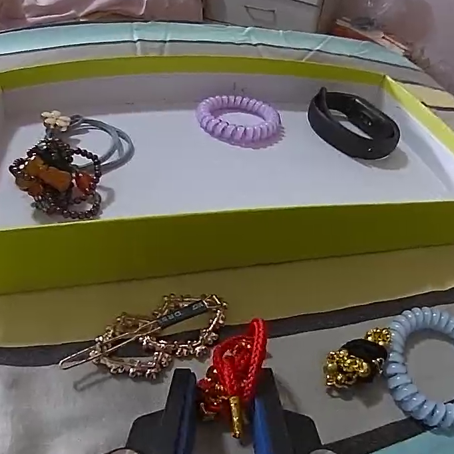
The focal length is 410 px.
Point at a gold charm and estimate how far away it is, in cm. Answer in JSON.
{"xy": [354, 365], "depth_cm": 13.2}
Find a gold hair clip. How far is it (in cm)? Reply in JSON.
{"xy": [158, 335], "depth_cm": 14.2}
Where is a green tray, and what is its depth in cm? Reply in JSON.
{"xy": [218, 242], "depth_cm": 14.9}
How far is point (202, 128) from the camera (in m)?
0.23
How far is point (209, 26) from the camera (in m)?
0.37
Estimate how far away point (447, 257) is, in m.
0.19
